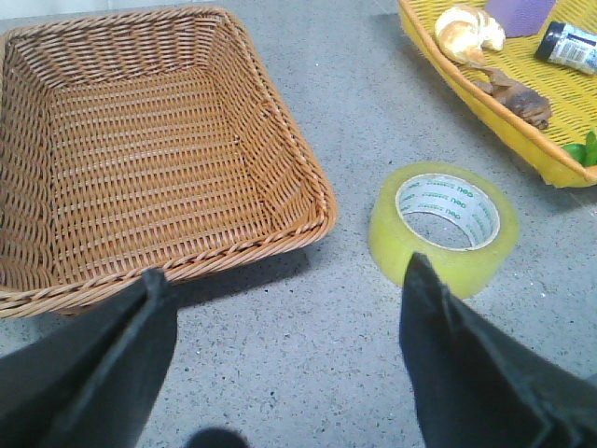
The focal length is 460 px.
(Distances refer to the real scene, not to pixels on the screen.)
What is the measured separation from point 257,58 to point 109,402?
414 mm

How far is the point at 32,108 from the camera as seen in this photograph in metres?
0.43

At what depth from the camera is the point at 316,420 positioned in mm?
296

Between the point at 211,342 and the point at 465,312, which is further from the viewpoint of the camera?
the point at 211,342

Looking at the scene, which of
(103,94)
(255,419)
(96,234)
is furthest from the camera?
(103,94)

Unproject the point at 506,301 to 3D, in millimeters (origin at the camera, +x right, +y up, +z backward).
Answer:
(164, -78, -366)

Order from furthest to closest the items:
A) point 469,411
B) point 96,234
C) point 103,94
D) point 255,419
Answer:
point 103,94, point 96,234, point 255,419, point 469,411

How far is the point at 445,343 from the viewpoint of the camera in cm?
8.9

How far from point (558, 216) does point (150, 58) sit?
17.60 inches

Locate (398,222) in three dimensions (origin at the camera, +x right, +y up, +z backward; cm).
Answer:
(7.6, -1.5, -35.0)

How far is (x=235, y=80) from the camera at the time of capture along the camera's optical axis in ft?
1.53

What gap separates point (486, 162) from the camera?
472 millimetres

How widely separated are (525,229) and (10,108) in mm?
465

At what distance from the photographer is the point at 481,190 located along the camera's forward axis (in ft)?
1.24

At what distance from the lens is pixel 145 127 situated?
1.492ft

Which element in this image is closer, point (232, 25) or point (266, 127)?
point (266, 127)

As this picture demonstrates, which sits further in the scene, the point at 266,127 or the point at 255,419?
the point at 266,127

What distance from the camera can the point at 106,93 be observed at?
0.49m

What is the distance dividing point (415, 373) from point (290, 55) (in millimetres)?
538

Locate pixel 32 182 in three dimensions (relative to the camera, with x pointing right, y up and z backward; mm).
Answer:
(-216, 17, -373)

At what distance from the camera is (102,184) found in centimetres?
40.0

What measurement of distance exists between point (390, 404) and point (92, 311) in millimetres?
267

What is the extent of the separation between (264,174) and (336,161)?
0.09 meters
